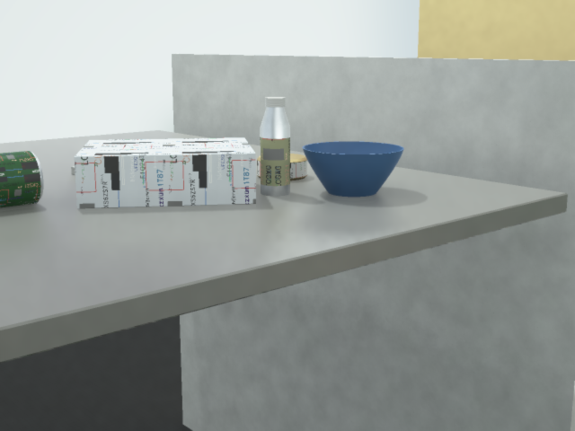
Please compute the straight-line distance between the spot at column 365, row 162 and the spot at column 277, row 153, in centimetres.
Approx. 13.1cm.

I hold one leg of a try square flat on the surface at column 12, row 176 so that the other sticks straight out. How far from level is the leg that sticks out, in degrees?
Approx. 16°.

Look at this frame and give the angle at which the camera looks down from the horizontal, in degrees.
Approx. 13°.

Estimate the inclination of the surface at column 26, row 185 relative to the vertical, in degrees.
Approx. 7°.

